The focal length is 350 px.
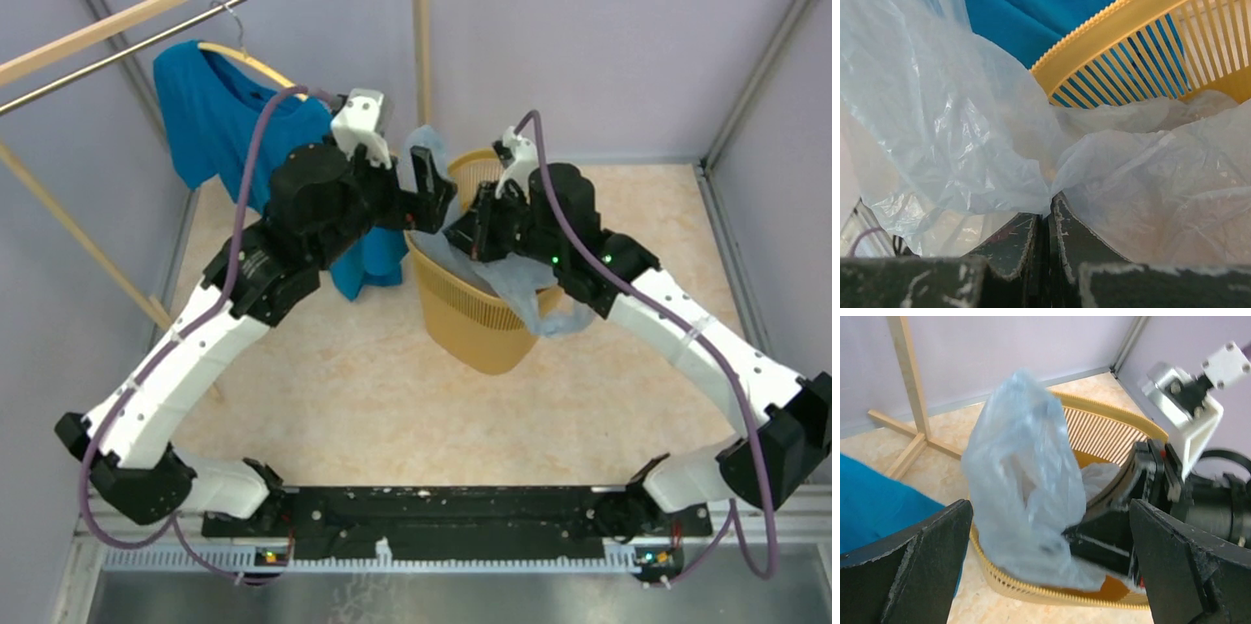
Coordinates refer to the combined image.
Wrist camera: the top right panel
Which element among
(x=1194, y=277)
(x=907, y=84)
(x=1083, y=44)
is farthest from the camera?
(x=1083, y=44)

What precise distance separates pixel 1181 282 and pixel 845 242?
0.869m

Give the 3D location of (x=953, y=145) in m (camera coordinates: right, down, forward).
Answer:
(-0.032, -0.003, 0.123)

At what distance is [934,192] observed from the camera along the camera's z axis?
12.5 centimetres

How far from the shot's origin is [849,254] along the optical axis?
0.741 metres

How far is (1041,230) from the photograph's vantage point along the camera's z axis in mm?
100

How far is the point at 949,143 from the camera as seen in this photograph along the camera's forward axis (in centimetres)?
12.3

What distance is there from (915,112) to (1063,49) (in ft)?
0.287

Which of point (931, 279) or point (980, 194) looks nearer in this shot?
point (931, 279)

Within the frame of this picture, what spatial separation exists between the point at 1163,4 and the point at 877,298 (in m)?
0.169

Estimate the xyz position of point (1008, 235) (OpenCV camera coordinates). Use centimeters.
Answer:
(-1.0, 2.2, 9.2)

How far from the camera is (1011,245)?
8.5cm

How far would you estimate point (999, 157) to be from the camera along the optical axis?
12.3 centimetres

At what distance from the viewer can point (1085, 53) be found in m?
0.178

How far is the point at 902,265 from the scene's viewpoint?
0.108 feet

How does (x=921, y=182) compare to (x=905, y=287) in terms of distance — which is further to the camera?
(x=921, y=182)
